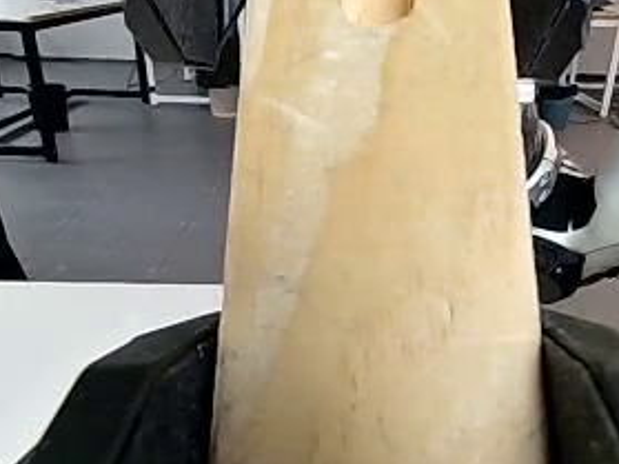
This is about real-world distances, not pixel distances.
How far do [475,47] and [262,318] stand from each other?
0.046 m

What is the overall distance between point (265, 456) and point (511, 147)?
0.049 m

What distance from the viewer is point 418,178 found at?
8.4cm

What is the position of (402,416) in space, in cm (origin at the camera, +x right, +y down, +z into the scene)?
(1.0, 2.0, 7.3)

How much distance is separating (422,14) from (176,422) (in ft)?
0.205

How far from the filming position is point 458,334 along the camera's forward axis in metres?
0.076

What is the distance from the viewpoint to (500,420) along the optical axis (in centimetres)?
7.2

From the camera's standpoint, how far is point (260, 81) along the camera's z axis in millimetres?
92

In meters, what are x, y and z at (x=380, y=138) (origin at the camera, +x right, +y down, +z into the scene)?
(0.009, -0.012, 0.087)

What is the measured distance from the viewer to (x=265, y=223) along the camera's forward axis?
3.29 inches

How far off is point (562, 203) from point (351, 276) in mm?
355

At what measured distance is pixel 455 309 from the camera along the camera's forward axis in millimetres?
77

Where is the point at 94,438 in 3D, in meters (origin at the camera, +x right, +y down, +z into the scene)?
(-0.020, 0.019, 0.063)

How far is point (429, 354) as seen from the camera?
0.075 meters

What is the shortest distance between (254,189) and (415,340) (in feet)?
0.092

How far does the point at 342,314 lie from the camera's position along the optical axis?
3.06 inches

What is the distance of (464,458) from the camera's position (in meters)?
0.070
